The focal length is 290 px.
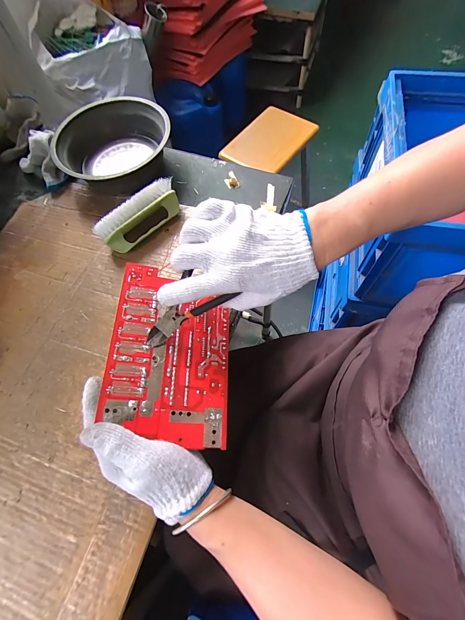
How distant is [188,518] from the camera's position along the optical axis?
0.261 m

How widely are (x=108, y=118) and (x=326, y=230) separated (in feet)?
1.565

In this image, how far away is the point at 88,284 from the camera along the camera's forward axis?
425mm

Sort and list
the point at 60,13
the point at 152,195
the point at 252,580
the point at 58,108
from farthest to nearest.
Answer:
the point at 60,13 > the point at 58,108 > the point at 152,195 > the point at 252,580

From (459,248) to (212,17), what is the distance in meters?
1.349

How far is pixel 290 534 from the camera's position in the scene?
0.278 meters

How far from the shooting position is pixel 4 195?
1.653ft

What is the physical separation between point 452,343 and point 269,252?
0.149m

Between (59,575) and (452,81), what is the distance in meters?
0.907

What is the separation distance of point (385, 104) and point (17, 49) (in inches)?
29.93

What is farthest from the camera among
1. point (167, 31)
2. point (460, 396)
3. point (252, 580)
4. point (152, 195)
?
point (167, 31)

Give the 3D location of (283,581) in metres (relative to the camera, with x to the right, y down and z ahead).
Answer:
(0.042, 0.225, 0.241)

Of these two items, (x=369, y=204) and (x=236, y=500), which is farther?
(x=236, y=500)

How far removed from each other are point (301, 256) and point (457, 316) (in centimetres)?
12.0

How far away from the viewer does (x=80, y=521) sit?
302 millimetres

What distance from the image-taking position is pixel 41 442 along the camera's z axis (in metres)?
0.338

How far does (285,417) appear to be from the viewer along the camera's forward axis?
43.4 centimetres

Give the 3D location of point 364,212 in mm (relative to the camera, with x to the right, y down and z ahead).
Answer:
(118, -87, 260)

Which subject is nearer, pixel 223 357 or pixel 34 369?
pixel 223 357

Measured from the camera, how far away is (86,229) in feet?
1.529

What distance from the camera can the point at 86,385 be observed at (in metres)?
0.284

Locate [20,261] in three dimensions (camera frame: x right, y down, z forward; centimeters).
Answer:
(-32.6, -7.5, 44.8)

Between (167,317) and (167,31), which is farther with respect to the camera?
(167,31)
